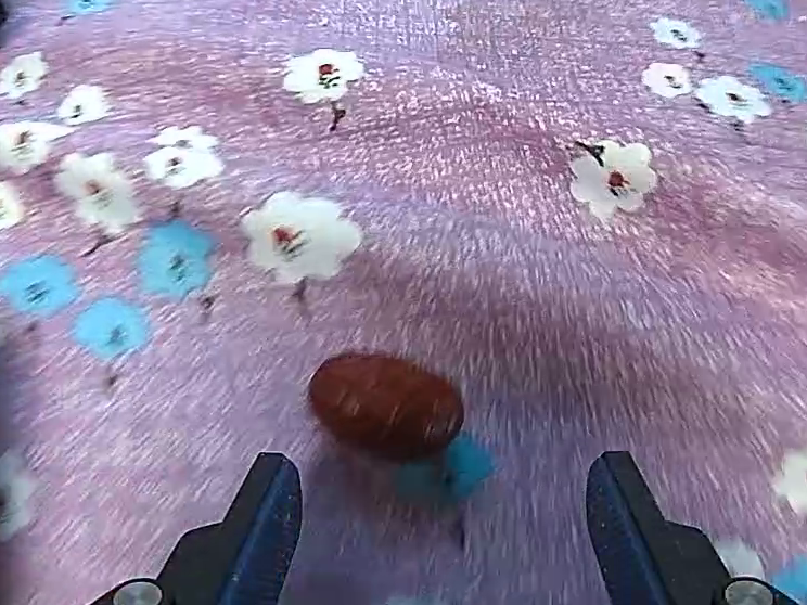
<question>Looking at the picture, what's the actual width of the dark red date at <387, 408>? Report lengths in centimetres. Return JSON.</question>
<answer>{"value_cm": 2.0}</answer>
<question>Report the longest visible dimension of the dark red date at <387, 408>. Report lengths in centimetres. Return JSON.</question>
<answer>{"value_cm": 3.2}</answer>
